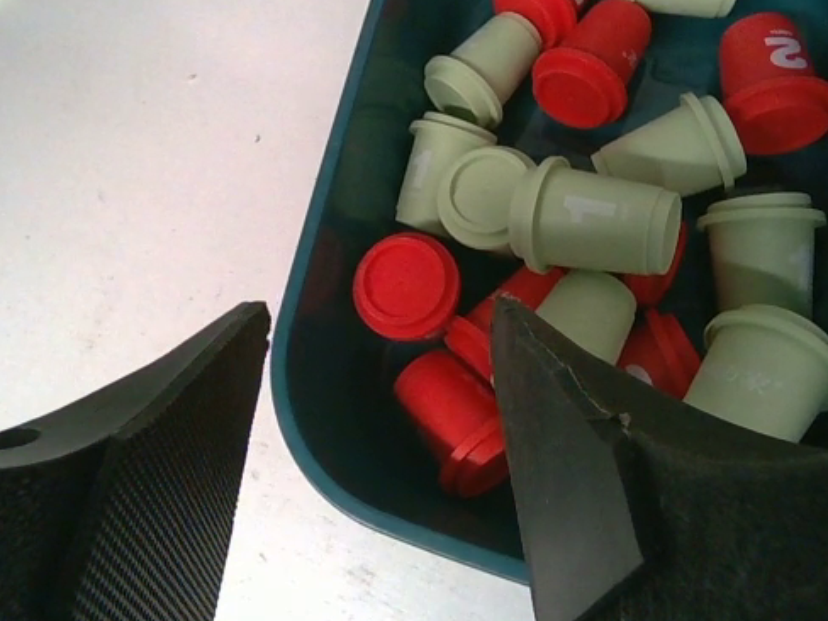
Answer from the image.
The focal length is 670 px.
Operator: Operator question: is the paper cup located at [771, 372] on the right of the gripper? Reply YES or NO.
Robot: YES
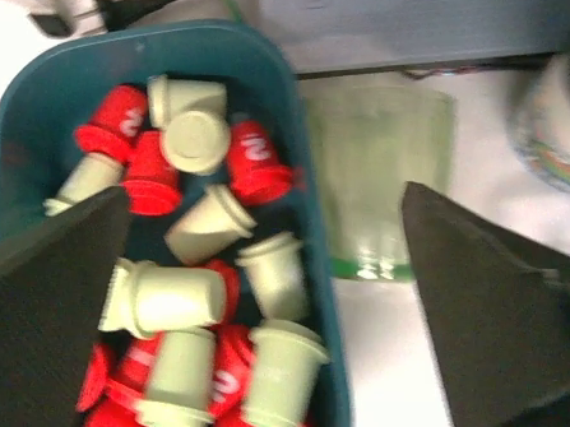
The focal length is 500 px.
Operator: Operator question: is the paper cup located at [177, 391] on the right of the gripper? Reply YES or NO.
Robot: NO
